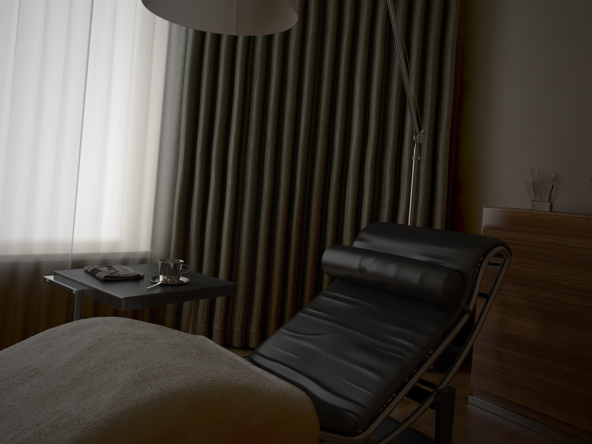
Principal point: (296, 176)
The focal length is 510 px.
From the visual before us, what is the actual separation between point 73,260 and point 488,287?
205cm

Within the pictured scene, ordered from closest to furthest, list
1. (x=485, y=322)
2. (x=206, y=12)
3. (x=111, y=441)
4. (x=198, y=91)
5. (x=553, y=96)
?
(x=111, y=441)
(x=206, y=12)
(x=485, y=322)
(x=553, y=96)
(x=198, y=91)

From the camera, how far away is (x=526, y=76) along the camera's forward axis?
2667 millimetres

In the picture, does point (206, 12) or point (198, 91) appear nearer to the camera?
point (206, 12)

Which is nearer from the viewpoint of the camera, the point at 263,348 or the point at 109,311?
the point at 263,348

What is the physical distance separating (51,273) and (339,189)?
1.55 m

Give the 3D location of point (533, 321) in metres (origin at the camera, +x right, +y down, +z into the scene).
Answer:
(0.98, 0.60, 2.12)

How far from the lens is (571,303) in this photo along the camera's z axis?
2.01m

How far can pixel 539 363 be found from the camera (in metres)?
2.09

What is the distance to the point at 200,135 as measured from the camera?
285cm

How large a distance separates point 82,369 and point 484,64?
2.54 m

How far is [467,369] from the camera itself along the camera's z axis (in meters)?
2.77

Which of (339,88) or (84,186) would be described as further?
(339,88)

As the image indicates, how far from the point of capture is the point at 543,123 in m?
2.58

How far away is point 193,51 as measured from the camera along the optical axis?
113 inches

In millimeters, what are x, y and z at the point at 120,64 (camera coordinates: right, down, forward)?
(-947, -602, 2755)

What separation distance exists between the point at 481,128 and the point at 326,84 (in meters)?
0.89

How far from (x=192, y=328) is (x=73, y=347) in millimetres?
1010

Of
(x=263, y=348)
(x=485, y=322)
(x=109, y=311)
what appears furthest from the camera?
(x=109, y=311)

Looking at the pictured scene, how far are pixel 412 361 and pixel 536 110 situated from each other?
1.67 meters

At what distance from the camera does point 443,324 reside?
161 centimetres

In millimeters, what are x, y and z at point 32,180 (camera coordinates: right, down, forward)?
(-1270, 22, 2462)

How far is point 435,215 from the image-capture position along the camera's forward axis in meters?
2.75
